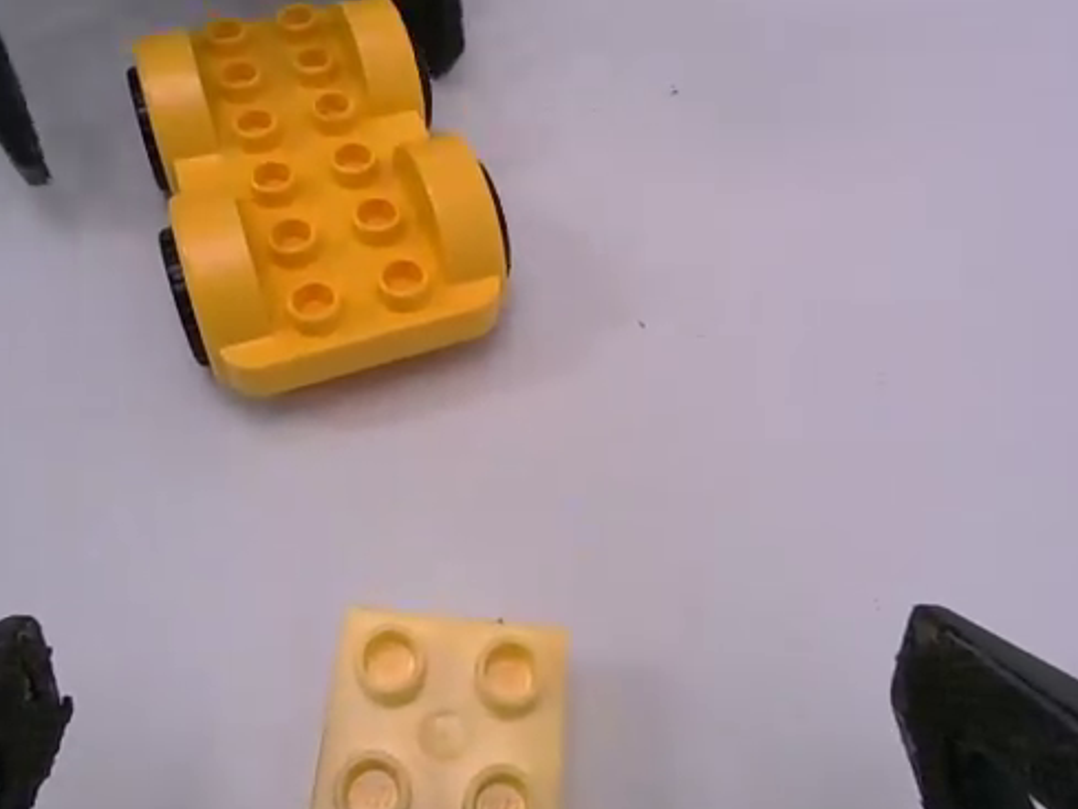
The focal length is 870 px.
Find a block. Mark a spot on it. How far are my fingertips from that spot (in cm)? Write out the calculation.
Where the fingertips would meet: at (476, 662), depth ≈ 9.5 cm
Block: at (439, 766), depth ≈ 10.9 cm
Forward = object depth − fingertip depth = 10.9 − 9.5 = 1.4 cm
Right of the fingertips ≈ -0.5 cm
Down from the fingertips ≈ 1.9 cm
Distance = √(forward² + right² + down²) = √(1.4² + (-0.5)² + 1.9²) = 2.4 cm
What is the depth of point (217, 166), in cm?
17.1
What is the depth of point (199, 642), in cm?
13.9
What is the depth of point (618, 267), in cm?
18.6
